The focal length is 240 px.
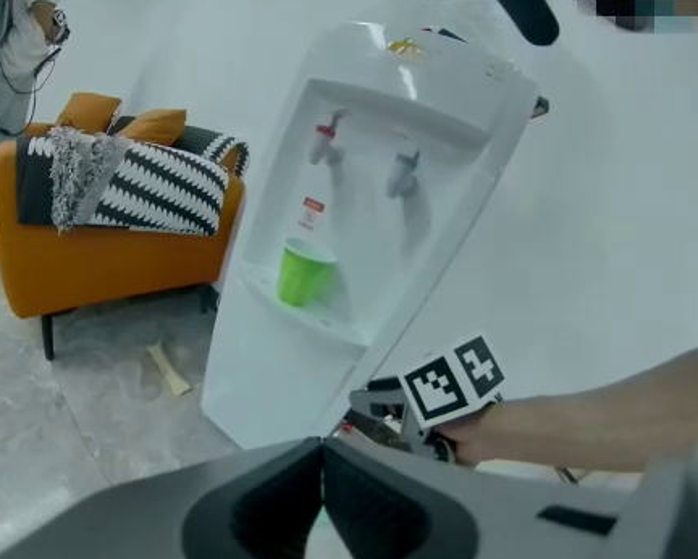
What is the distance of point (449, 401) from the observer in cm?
19.8

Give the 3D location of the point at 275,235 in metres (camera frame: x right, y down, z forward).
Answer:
(-0.116, -0.073, 0.380)

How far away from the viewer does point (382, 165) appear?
1.032 ft

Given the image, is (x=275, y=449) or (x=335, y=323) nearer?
(x=275, y=449)

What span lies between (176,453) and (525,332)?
0.86 metres

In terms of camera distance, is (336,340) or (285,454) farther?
(336,340)

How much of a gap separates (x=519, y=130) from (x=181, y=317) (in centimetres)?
102.7

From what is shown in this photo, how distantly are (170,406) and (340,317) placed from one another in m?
0.54

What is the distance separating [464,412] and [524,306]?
44.0 centimetres

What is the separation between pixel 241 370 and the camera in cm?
42.1

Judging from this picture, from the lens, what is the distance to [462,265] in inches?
21.60

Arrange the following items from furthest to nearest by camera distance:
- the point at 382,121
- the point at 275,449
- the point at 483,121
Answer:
1. the point at 382,121
2. the point at 483,121
3. the point at 275,449

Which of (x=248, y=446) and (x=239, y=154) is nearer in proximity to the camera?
(x=248, y=446)

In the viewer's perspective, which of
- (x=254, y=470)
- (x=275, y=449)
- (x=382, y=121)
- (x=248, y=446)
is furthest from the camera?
(x=248, y=446)

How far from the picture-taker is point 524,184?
0.48 m

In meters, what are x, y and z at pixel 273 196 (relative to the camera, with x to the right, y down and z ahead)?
(-0.111, -0.128, 0.355)

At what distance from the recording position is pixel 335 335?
31.0cm

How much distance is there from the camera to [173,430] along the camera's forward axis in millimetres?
428

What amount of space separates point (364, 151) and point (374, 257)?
145 mm

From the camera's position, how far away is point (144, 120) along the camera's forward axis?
1.701ft

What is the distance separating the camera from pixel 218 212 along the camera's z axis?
0.65m

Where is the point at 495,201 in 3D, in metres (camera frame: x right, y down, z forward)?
(0.324, -0.181, 0.507)

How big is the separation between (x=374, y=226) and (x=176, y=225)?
1.725 ft
